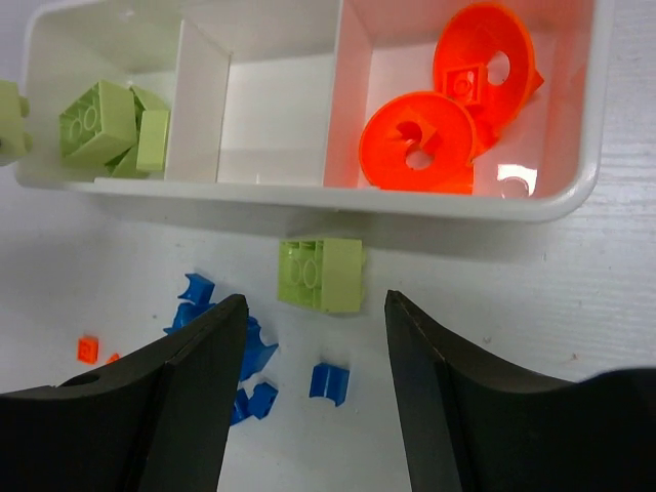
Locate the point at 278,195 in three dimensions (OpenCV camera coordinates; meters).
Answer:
(-0.019, -0.019, 0.146)

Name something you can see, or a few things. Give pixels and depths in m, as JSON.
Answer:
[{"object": "tiny orange lego", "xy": [88, 349], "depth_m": 0.277}, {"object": "tray", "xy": [584, 174], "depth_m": 0.107}, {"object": "loose green lego", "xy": [321, 274], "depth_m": 0.182}]

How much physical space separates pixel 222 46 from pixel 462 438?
225 mm

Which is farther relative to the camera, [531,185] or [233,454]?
[233,454]

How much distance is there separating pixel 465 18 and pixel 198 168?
0.475 feet

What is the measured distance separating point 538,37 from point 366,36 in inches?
2.86

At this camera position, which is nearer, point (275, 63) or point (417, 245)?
point (417, 245)

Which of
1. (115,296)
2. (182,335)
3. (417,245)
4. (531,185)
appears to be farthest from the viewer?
(115,296)

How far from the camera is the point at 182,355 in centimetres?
8.9

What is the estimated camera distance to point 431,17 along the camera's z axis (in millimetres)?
171

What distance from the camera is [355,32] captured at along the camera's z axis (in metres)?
0.174

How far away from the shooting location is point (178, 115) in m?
0.201

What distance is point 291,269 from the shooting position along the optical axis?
0.198 m

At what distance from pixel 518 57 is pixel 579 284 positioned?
9.0cm

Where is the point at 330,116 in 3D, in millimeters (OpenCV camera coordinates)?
(0, -53, 161)

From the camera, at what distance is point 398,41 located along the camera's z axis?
0.617 ft

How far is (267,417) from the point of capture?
8.59 inches

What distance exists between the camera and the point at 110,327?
0.897ft
